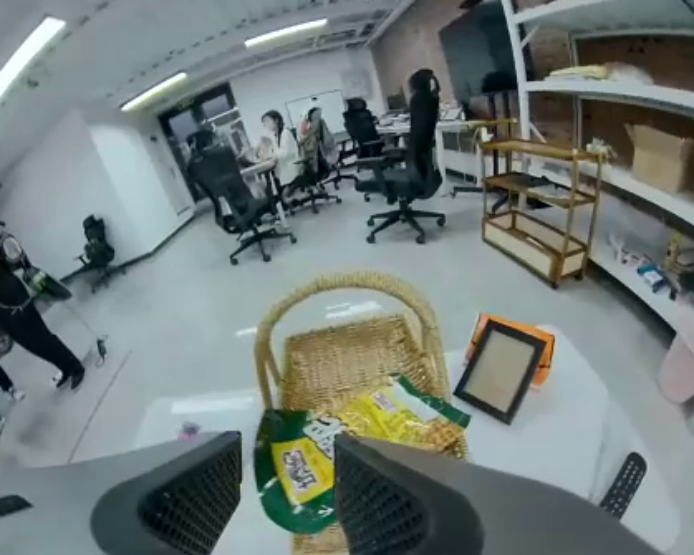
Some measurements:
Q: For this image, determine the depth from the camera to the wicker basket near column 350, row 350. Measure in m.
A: 0.293 metres
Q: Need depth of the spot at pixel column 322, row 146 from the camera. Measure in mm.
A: 2855 millimetres
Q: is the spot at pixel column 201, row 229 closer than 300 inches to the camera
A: Yes
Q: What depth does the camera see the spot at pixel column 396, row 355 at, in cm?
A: 27.8 centimetres
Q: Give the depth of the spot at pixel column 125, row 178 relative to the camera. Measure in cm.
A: 304.0 centimetres
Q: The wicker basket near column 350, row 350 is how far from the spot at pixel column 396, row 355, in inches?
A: 2.1 inches
